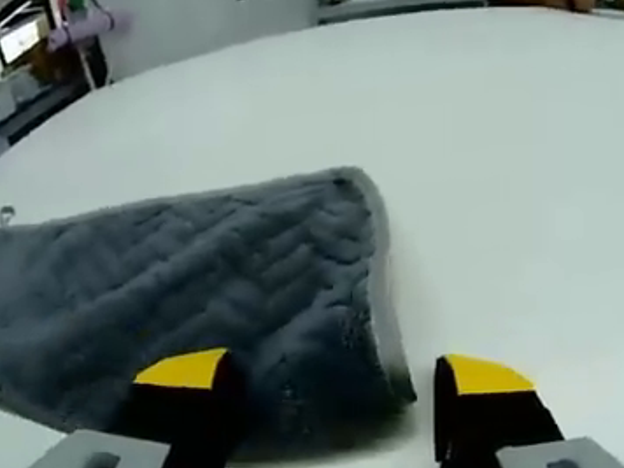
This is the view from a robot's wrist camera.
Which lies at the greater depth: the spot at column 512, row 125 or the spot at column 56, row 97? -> spot at column 56, row 97
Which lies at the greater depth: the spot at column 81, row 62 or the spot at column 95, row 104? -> spot at column 81, row 62
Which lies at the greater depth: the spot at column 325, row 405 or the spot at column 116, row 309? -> spot at column 116, row 309
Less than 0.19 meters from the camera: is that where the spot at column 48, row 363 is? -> yes
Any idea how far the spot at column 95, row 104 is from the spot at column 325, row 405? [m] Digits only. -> 0.931
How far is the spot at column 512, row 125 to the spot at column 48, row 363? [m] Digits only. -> 0.334
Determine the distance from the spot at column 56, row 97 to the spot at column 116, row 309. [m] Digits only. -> 2.677
